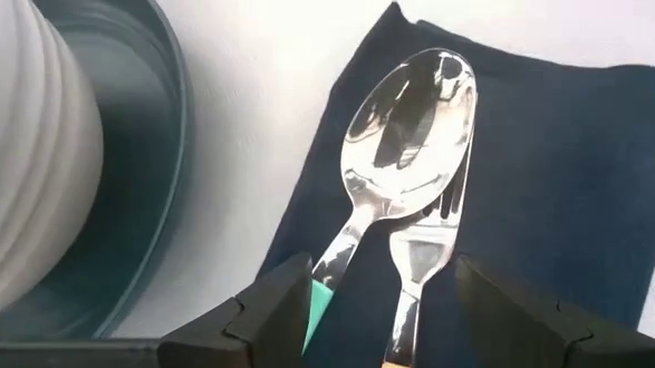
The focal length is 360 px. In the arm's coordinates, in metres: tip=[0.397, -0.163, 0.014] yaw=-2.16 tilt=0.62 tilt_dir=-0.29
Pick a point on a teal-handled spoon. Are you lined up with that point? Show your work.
Teal-handled spoon: pixel (408, 106)
Where the gripper would land if lowered straight down: (390, 267)
Gap right in the picture ~ 0.009 m
Gap up in the picture ~ 0.059 m
Picture right, in the arm's axes = (cos(yaw), sin(yaw)) = (cos(-2.16), sin(-2.16)) = (-0.556, -0.831)
Picture up, in the arm's axes = (-sin(yaw), cos(yaw)) = (0.831, -0.556)
Move = gap right * picture right + gap up * picture up = 0.009 * (-0.556, -0.831) + 0.059 * (0.831, -0.556) = (0.044, -0.040) m
Target = tip + move = (0.397, -0.163) + (0.044, -0.040) = (0.441, -0.203) m
Length of the move = sqrt(0.044**2 + (-0.040)**2) = 0.059 m
Lined up (within 0.02 m)? 0.059 >= 0.02, so no
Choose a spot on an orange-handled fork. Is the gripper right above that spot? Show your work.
Orange-handled fork: pixel (420, 262)
Where the gripper would land if lowered straight down: (390, 267)
Gap right in the picture ~ 0.010 m
Gap up in the picture ~ 0.001 m
Picture right, in the arm's axes = (cos(yaw), sin(yaw)) = (cos(-2.16), sin(-2.16)) = (-0.556, -0.831)
Picture up, in the arm's axes = (-sin(yaw), cos(yaw)) = (0.831, -0.556)
Move = gap right * picture right + gap up * picture up = 0.010 * (-0.556, -0.831) + 0.001 * (0.831, -0.556) = (-0.005, -0.009) m
Target = tip + move = (0.397, -0.163) + (-0.005, -0.009) = (0.392, -0.172) m
Length of the move = sqrt((-0.005)**2 + (-0.009)**2) = 0.010 m
Lined up (within 0.02 m)? 0.010 < 0.02, so yes
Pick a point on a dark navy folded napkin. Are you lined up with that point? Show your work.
Dark navy folded napkin: pixel (570, 190)
Where the gripper would land if lowered straight down: (390, 267)
Gap right in the picture ~ 0.062 m
Gap up in the picture ~ 0.026 m
Picture right, in the arm's axes = (cos(yaw), sin(yaw)) = (cos(-2.16), sin(-2.16)) = (-0.556, -0.831)
Picture up, in the arm's axes = (-sin(yaw), cos(yaw)) = (0.831, -0.556)
Move = gap right * picture right + gap up * picture up = 0.062 * (-0.556, -0.831) + 0.026 * (0.831, -0.556) = (-0.013, -0.066) m
Target = tip + move = (0.397, -0.163) + (-0.013, -0.066) = (0.384, -0.229) m
Length of the move = sqrt((-0.013)**2 + (-0.066)**2) = 0.067 m
Lined up (within 0.02 m)? 0.067 >= 0.02, so no
